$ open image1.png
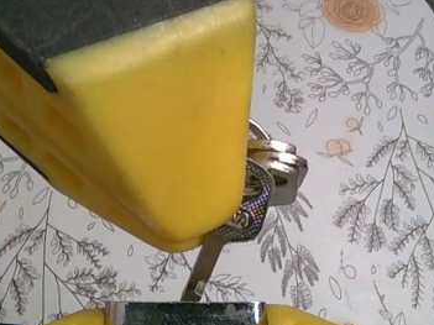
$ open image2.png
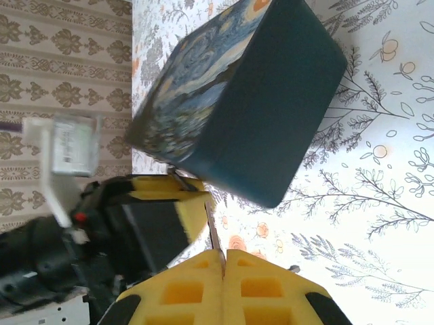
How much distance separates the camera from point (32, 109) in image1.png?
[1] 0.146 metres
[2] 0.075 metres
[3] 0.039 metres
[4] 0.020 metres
2
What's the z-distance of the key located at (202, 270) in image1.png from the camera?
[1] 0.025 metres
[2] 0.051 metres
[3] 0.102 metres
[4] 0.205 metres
3
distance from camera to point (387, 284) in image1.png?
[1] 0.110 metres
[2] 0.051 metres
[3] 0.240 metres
3
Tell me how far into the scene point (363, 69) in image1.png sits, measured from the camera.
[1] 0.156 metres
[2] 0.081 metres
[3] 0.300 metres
3
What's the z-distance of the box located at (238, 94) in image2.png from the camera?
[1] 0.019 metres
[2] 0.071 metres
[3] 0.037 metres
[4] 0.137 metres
4
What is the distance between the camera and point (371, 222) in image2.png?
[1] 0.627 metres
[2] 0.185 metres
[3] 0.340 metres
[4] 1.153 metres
2
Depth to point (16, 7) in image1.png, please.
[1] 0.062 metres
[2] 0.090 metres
1
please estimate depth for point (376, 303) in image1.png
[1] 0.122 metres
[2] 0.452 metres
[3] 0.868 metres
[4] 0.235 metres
4
